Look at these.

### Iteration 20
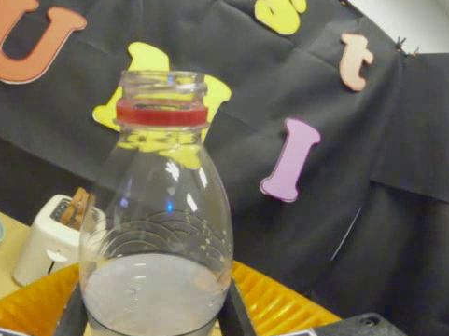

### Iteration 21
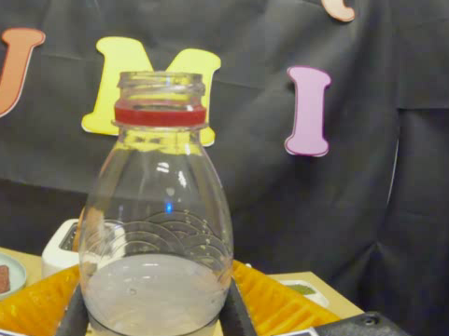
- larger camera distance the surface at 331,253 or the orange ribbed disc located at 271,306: surface at 331,253
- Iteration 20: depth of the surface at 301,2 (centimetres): 101.7
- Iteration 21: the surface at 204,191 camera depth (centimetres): 9.9
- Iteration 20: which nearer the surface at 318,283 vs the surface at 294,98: surface at 294,98
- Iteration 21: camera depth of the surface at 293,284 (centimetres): 69.8
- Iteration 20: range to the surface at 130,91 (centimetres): 9.1
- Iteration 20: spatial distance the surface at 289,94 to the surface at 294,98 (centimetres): 2.7
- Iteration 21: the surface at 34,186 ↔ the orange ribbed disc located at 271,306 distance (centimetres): 70.7
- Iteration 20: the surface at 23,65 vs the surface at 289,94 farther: surface at 289,94
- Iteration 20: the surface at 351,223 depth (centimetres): 118.9
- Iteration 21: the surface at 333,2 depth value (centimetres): 93.9
